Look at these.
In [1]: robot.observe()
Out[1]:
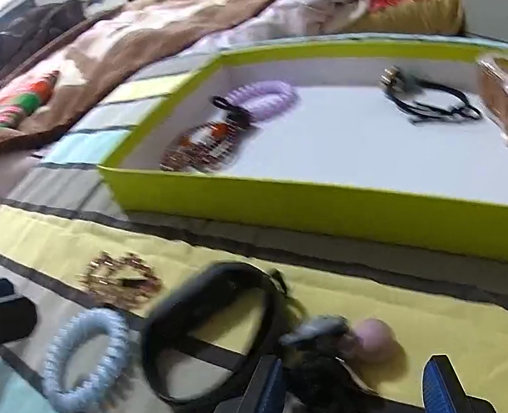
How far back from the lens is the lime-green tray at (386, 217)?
5.7 inches
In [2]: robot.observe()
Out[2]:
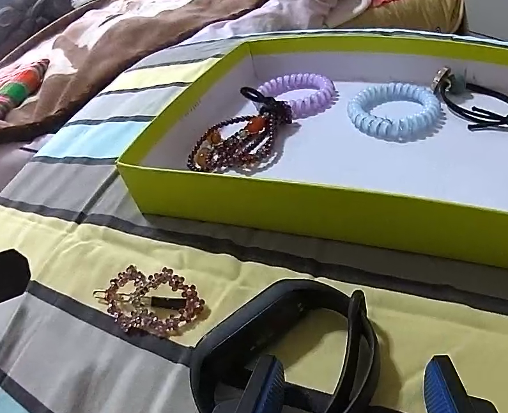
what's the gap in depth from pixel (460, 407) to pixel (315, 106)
6.3 inches
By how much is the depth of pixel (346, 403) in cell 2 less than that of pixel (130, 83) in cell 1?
13.4 inches
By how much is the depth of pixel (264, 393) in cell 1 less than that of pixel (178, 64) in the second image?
11.1 inches
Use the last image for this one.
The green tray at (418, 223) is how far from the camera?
5.1 inches
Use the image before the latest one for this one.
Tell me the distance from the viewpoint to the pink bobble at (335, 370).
4.4 inches
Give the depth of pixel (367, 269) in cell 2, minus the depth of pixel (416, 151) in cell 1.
-2.0 inches
